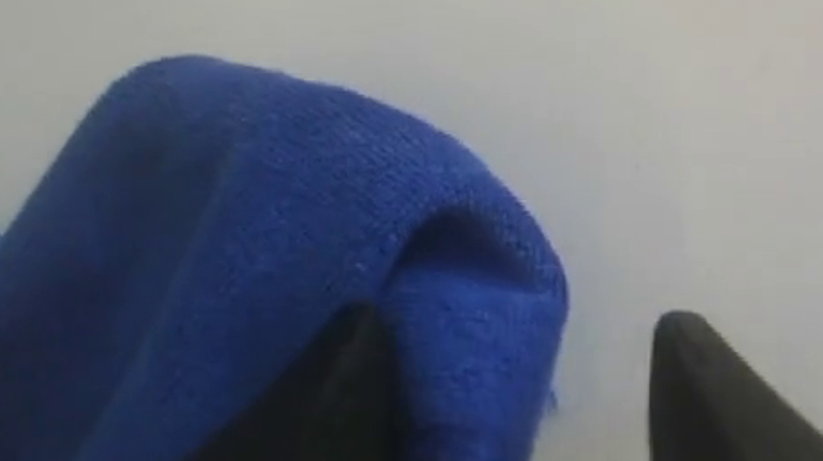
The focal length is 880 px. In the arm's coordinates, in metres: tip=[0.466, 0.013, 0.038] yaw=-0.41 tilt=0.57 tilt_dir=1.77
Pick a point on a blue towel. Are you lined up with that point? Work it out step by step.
Blue towel: pixel (226, 202)
Where the gripper would land: (513, 375)
Gap right in the image ≈ -0.034 m
Gap up in the image ≈ 0.022 m
Image right, in the arm's axes = (cos(yaw), sin(yaw)) = (cos(-0.41), sin(-0.41)) = (0.917, -0.399)
Image up, in the arm's axes = (-sin(yaw), cos(yaw)) = (0.399, 0.917)
Move = gap right * image right + gap up * image up = -0.034 * (0.917, -0.399) + 0.022 * (0.399, 0.917) = (-0.022, 0.034) m
Target = tip + move = (0.466, 0.013) + (-0.022, 0.034) = (0.444, 0.047) m
Distance to move = sqrt((-0.022)^2 + 0.034^2) = 0.040 m
Lined up (within 0.02 m)? 0.040 >= 0.02, so no
